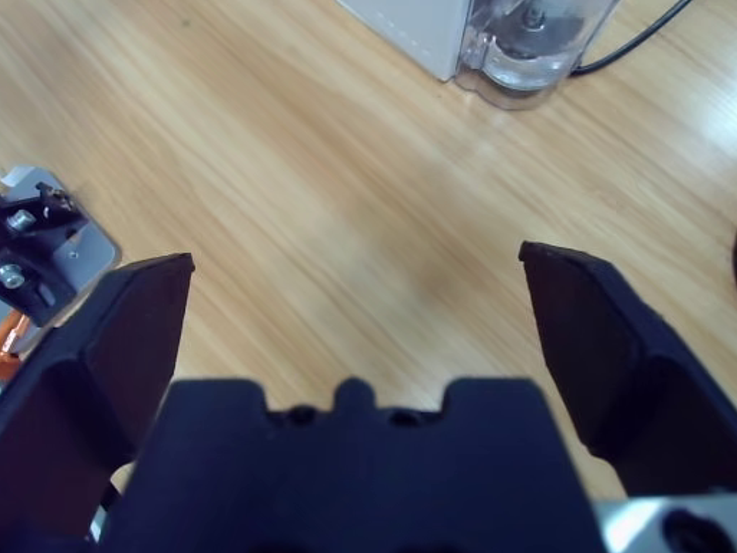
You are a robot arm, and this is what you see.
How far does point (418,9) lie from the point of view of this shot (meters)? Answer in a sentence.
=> Point (418,9) appears at a camera distance of 0.290 m.
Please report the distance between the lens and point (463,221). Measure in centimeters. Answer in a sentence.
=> Measured from the camera, point (463,221) is 31.5 cm away.
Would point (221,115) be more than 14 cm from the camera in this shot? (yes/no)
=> Yes
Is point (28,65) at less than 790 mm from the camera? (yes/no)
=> Yes
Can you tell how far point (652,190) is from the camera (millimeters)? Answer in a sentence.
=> From the lens, point (652,190) is about 313 mm away.
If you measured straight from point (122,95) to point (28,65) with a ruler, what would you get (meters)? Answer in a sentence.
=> Going straight from point (122,95) to point (28,65) covers 0.103 m.
